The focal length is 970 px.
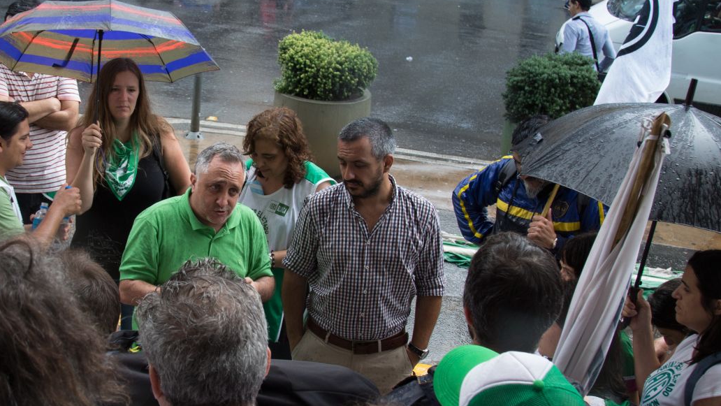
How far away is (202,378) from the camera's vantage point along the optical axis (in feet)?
7.42

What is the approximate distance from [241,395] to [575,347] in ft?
4.87

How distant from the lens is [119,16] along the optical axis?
5.00 m

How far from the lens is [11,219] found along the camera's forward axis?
4.04 meters

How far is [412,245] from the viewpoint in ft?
14.3

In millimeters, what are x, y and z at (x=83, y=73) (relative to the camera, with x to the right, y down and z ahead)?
(-1654, -775, 5654)

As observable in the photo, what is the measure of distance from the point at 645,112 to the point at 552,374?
6.98 feet

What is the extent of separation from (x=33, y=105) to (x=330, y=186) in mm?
2215

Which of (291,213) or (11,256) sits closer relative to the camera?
(11,256)

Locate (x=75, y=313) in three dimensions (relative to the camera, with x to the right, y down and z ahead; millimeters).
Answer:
(-553, 215, 1833)

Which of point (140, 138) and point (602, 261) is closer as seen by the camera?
point (602, 261)

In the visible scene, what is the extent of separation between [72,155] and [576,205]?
2613mm

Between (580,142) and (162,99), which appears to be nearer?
(580,142)

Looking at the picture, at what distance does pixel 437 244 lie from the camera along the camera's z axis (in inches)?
175

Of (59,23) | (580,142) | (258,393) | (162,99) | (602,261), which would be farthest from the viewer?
(162,99)

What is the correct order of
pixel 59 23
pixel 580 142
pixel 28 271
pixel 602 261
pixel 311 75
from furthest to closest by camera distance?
1. pixel 311 75
2. pixel 59 23
3. pixel 580 142
4. pixel 602 261
5. pixel 28 271

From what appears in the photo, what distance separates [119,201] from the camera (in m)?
4.95

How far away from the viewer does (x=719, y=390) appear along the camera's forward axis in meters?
3.13

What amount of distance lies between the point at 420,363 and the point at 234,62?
30.4 ft

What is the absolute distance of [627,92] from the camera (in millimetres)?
5695

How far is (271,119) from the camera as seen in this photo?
15.2ft

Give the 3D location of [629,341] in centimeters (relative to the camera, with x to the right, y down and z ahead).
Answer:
(109, 57, 411)

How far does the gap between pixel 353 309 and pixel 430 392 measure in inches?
56.0
